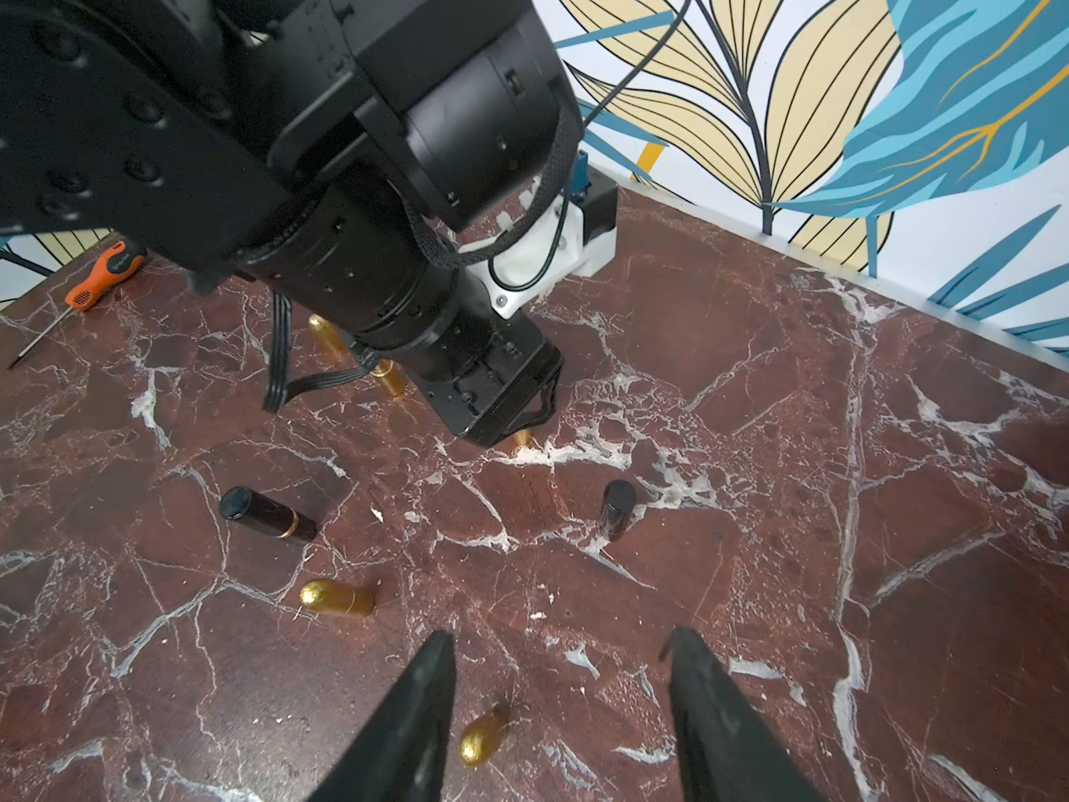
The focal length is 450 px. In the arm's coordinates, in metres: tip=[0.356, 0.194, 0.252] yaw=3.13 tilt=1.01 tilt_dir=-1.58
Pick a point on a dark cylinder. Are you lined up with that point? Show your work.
Dark cylinder: pixel (246, 508)
Where the gripper would land if lowered straight down: (561, 677)
Error right in the image ≈ -0.194 m
Error up in the image ≈ 0.081 m
Image right, in the arm's axes = (cos(yaw), sin(yaw)) = (cos(3.13), sin(3.13)) = (-1.000, 0.012)
Image up, in the arm's axes = (-sin(yaw), cos(yaw)) = (-0.012, -1.000)
Move = error right × image right + error up × image up = -0.194 × (-1.000, 0.012) + 0.081 × (-0.012, -1.000) = (0.193, -0.083) m
New position = tip + move = (0.356, 0.194) + (0.193, -0.083) = (0.549, 0.111) m
Distance to move = √(0.193² + (-0.083)²) = 0.210 m
Lined up (within 0.02 m)? 0.210 ≥ 0.02, so no
